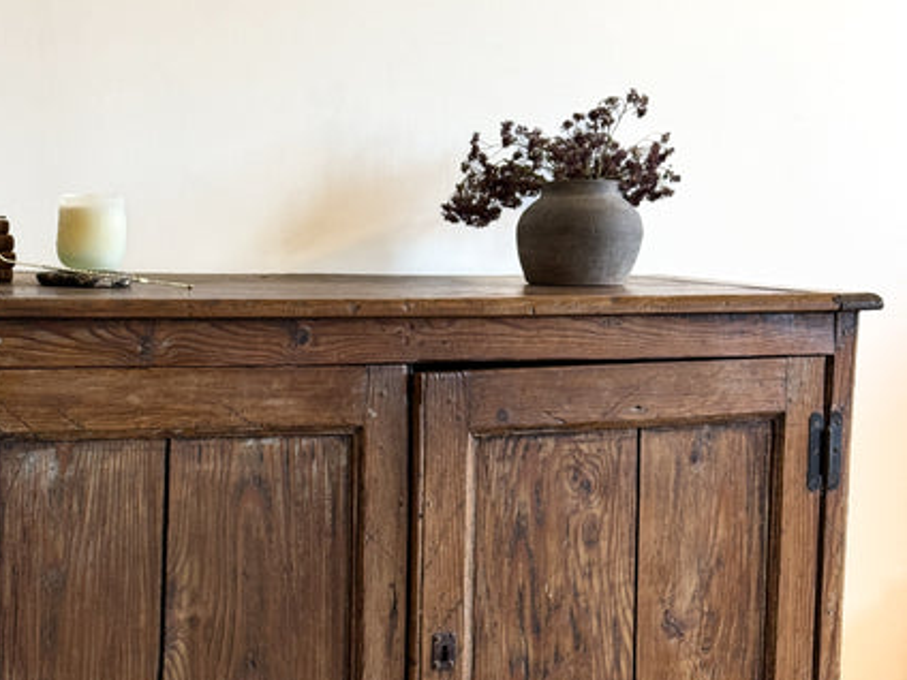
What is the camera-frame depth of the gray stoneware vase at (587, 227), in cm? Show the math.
Edge pixels: (516, 234), (643, 234)
Actual span parallel to the image plane ≈ 17.8 cm
Apparent span = 643 - 516 = 127 px
Focal length ≈ 1850 px
Depth = focal length * actual span / apparent span = 1850 * 17.8 / 127 = 259.3 cm
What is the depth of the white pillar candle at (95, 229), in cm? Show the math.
Edge pixels: (91, 195), (91, 272)
Actual span parallel to the image plane ≈ 10.2 cm
Apparent span = 272 - 195 = 77 px
Depth = focal length * actual span / apparent span = 1850 * 10.2 / 77 = 245.1 cm
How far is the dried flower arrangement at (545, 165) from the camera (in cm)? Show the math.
Edge pixels: (441, 205), (673, 146)
Actual span parallel to the image plane ≈ 35.2 cm
Apparent span = sqrt((673 - 441)^2 + (205 - 146)^2) = 239 px
Depth = focal length * actual span / apparent span = 1850 * 35.2 / 239 = 272.5 cm
